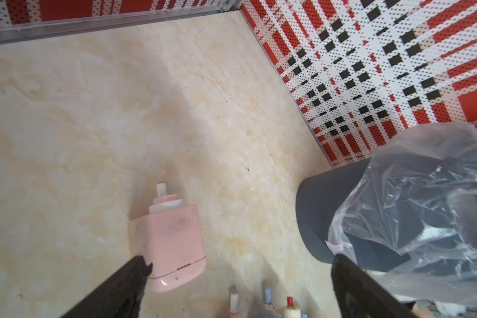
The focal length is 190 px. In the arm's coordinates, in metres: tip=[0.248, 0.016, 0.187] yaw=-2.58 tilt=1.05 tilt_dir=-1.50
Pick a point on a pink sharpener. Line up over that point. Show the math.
Pink sharpener: pixel (173, 239)
Where the gripper would land: (162, 255)
Error right in the picture ≈ 0.008 m
Error up in the picture ≈ 0.013 m
Picture right, in the arm's axes = (cos(yaw), sin(yaw)) = (cos(-2.58), sin(-2.58)) = (-0.846, -0.533)
Picture up, in the arm's axes = (-sin(yaw), cos(yaw)) = (0.533, -0.846)
Move = error right × picture right + error up × picture up = 0.008 × (-0.846, -0.533) + 0.013 × (0.533, -0.846) = (0.000, -0.015) m
New position = tip + move = (0.248, 0.016) + (0.000, -0.015) = (0.248, 0.001) m
Distance to move = √(0.000² + (-0.015)²) = 0.015 m
Lined up before moving (within 0.02 m)? 0.015 < 0.02, so yes
